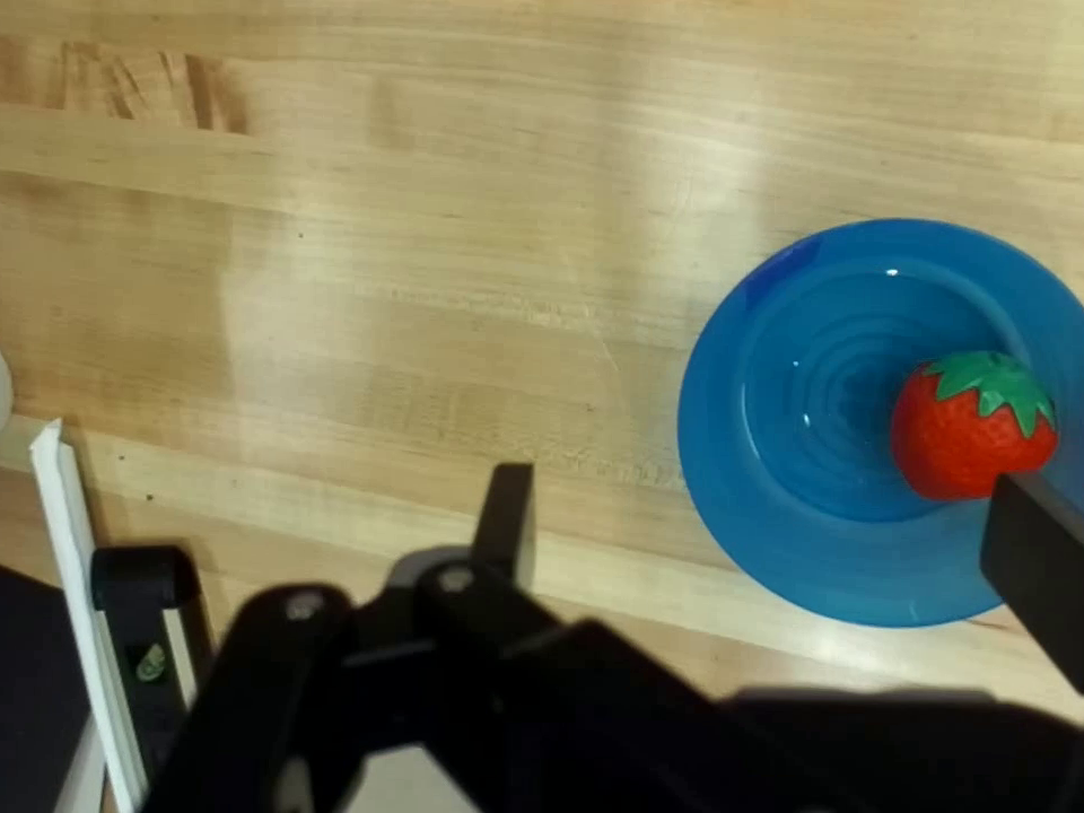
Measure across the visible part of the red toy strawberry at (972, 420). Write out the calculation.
Physical size ~ 4.5 cm
Opposite edges: (897, 462), (1038, 384)
Apparent size = sqrt((1038 - 897)**2 + (462 - 384)**2) = 161 px
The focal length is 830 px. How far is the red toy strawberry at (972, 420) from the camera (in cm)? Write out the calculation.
Distance from the camera = focal length * physical size / apparent size = 830 * 4.5 / 161 = 23.2 cm
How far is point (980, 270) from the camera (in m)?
0.252
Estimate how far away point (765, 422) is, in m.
0.287
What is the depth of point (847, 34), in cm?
25.6
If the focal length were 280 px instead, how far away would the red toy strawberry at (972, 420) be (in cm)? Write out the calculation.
Distance from the camera = focal length * physical size / apparent size = 280 * 4.5 / 161 = 7.8 cm
